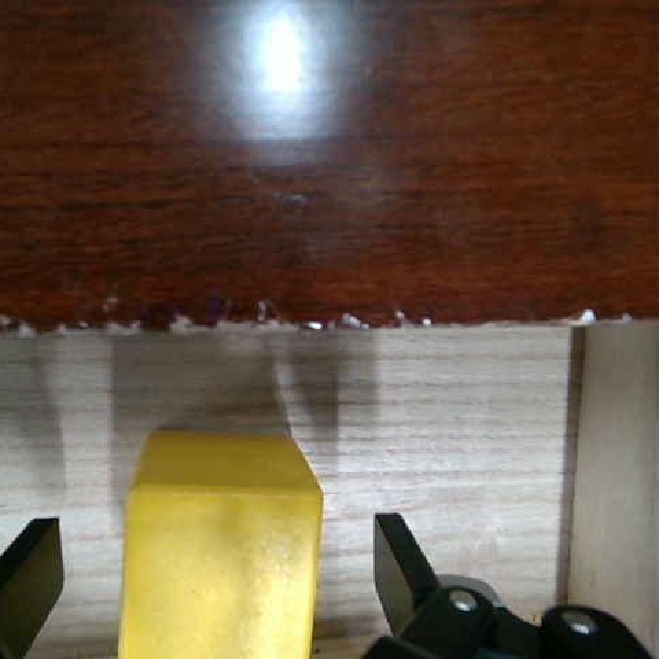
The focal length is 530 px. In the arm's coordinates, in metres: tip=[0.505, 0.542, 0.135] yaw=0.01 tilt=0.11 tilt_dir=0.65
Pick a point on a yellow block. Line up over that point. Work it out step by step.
Yellow block: pixel (224, 507)
Where the gripper would land: (218, 525)
Gap right in the picture ≈ 0.000 m
Gap up in the picture ≈ 0.019 m
Picture right, in the arm's axes = (cos(yaw), sin(yaw)) = (cos(0.01), sin(0.01)) = (1.000, 0.010)
Picture up, in the arm's axes = (-sin(yaw), cos(yaw)) = (-0.010, 1.000)
Move = gap right × picture right + gap up × picture up = 0.000 × (1.000, 0.010) + 0.019 × (-0.010, 1.000) = (0.000, 0.019) m
Target = tip + move = (0.505, 0.542) + (0.000, 0.019) = (0.505, 0.561) m
Distance to move = √(0.000² + 0.019²) = 0.019 m
Lined up before moving (within 0.02 m)? 0.019 < 0.02, so yes
